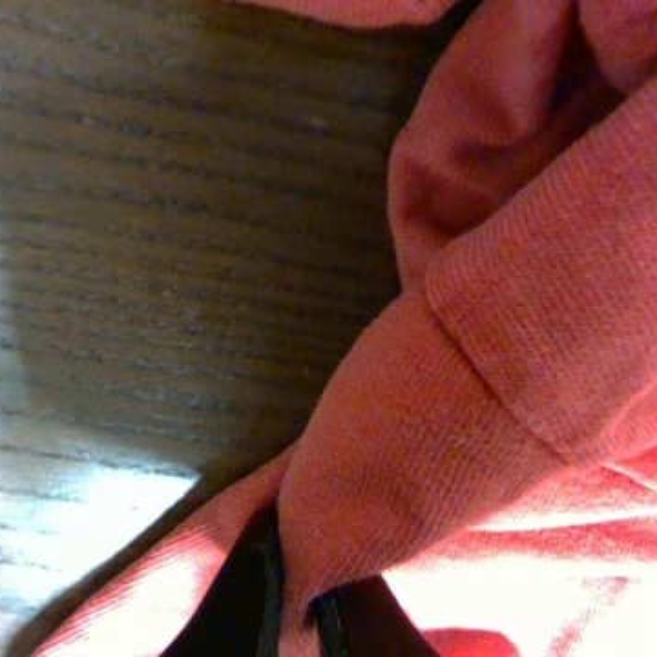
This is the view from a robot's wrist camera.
**Looking at the gripper, is the red cloth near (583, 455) off to its left or its right?**
Right.

**How far away does the red cloth sit from the point where this was shot? Report lengths in centimetres.**
8.7 centimetres.

**Tell me the up/down offset of the red cloth relative to the end effector's line of sight in the wrist image. Report lengths in centimetres.**
Up: 1.8 centimetres.

